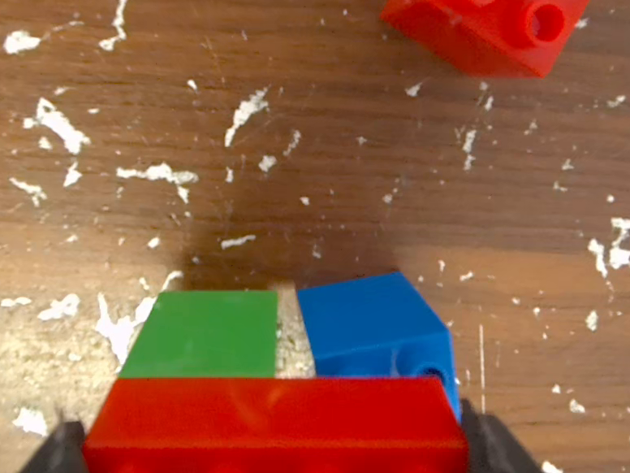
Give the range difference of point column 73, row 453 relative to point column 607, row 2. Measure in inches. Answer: -2.8 inches
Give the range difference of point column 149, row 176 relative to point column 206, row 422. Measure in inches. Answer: 2.1 inches
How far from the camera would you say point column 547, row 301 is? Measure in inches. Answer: 6.9 inches
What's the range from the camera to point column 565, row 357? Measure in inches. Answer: 7.1 inches
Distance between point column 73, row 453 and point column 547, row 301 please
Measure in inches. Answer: 5.4 inches
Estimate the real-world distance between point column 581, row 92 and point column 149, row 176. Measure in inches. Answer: 4.9 inches
